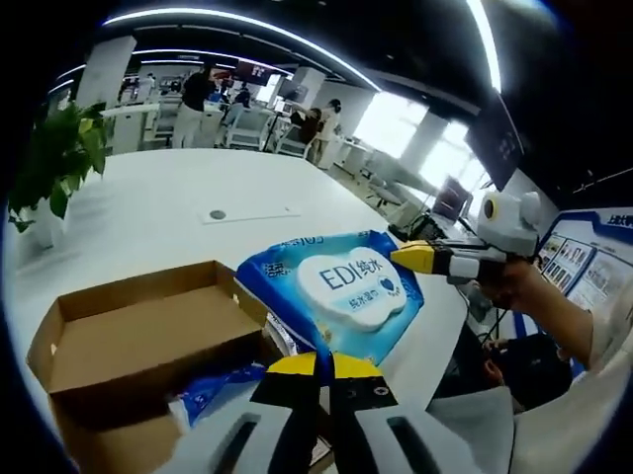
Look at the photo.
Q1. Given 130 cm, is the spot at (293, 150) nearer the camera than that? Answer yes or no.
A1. No.

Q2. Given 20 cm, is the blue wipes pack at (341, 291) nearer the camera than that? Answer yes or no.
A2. Yes.

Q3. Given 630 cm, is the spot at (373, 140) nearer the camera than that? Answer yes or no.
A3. Yes.

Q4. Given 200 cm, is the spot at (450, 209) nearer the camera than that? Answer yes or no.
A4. Yes.

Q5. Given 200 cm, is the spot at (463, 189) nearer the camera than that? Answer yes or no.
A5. Yes.

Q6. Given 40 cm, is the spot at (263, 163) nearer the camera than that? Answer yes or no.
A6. No.

